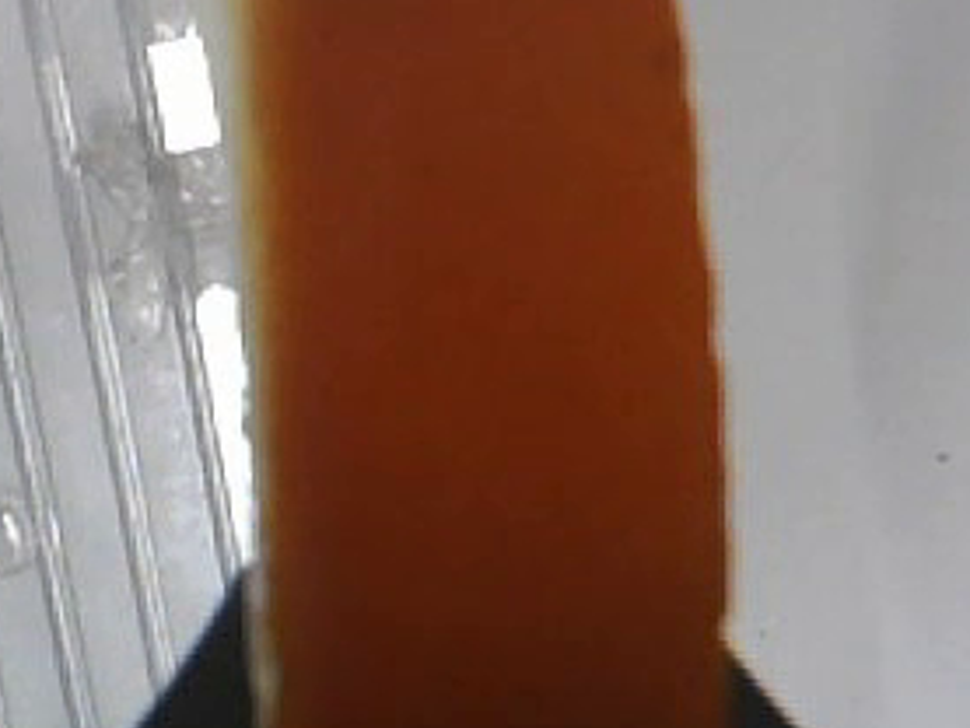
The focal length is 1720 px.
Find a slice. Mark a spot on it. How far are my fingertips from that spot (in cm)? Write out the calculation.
Where the fingertips would meet: pixel (444, 681), depth ≈ 12.1 cm
Slice: pixel (488, 610), depth ≈ 7.1 cm
Ahead = object depth − fingertip depth = 7.1 − 12.1 = -5.0 cm
Right of the fingertips ≈ 0.2 cm
Down from the fingertips ≈ -1.6 cm
Total distance = √(ahead² + right² + down²) = √((-5.0)² + 0.2² + (-1.6)²) = 5.3 cm
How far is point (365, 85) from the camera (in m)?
0.072
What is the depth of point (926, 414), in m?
0.216
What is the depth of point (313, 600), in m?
0.072
